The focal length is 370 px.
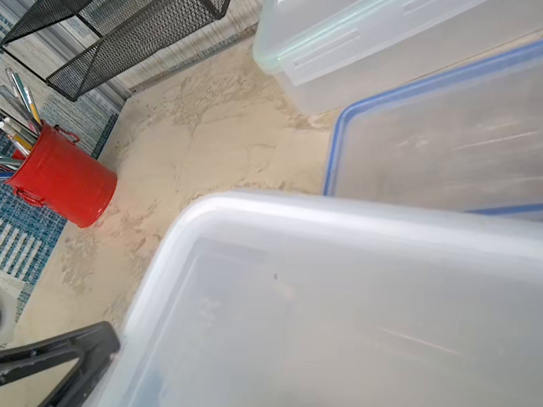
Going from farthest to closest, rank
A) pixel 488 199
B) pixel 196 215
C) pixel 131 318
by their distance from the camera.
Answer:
1. pixel 488 199
2. pixel 196 215
3. pixel 131 318

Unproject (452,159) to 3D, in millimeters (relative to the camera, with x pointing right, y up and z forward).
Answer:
(110, 24, 252)

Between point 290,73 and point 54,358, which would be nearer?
point 54,358

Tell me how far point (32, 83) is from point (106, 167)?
0.233m

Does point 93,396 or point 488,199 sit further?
point 488,199

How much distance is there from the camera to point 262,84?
1.416 ft

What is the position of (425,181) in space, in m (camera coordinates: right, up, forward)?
(0.095, 0.011, 0.254)

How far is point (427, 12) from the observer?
0.249m

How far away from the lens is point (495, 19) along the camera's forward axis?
25.4 centimetres

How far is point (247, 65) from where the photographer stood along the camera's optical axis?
1.555 ft

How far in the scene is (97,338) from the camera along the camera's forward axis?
0.137m

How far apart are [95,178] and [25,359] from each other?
414 mm

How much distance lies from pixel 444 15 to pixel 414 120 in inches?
2.42

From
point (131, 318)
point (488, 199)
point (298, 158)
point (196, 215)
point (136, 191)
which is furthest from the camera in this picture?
point (136, 191)

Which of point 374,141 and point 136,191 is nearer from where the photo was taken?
point 374,141

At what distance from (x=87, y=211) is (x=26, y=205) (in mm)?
190

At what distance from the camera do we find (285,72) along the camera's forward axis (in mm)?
299

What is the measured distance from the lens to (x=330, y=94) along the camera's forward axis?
317mm

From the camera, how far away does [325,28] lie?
26.9 cm

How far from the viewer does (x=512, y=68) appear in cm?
26.2

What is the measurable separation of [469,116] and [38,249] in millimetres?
648

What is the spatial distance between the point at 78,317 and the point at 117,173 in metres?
0.221

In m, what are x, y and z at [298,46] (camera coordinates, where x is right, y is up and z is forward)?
(0.016, 0.102, 0.280)
